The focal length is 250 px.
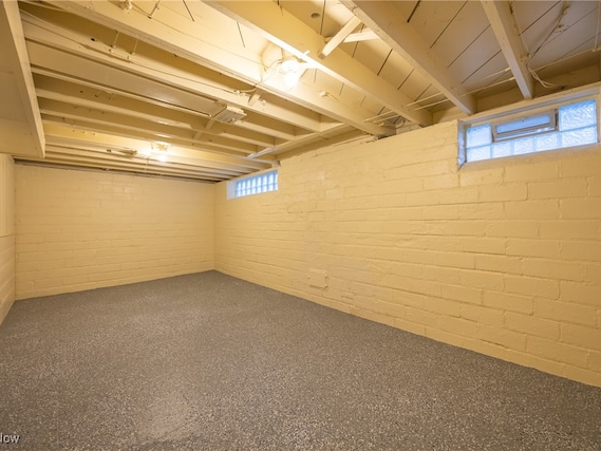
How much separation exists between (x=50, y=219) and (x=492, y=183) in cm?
582

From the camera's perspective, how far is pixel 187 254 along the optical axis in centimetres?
538

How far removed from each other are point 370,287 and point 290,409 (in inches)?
63.6

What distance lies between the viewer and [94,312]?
10.0 ft

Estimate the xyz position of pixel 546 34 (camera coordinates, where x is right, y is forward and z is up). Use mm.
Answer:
(1452, 1466, 1127)

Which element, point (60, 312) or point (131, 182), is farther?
point (131, 182)

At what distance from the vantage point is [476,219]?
6.85 feet

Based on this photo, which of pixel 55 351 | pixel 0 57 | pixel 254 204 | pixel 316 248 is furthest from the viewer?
pixel 254 204

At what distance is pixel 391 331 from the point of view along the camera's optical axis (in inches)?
97.6

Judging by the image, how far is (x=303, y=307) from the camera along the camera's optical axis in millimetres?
3162

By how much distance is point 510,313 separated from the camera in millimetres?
1938

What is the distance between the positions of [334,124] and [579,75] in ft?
6.18

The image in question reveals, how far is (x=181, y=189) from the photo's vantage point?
5281 mm

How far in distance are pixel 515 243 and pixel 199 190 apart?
5432mm

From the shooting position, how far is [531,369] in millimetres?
1832

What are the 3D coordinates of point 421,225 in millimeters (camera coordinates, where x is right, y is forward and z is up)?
(1175, 2394, -1)

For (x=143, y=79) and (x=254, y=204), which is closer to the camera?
(x=143, y=79)

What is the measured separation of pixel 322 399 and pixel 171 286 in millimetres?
3676

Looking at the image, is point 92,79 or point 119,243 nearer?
point 92,79

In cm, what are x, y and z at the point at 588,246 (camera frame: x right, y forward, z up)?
(192, 166, -14)

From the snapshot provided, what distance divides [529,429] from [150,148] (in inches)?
173

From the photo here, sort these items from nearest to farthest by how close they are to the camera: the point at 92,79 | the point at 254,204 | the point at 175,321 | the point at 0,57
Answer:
the point at 0,57 < the point at 92,79 < the point at 175,321 < the point at 254,204

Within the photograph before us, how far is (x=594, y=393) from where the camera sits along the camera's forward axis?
5.15 feet
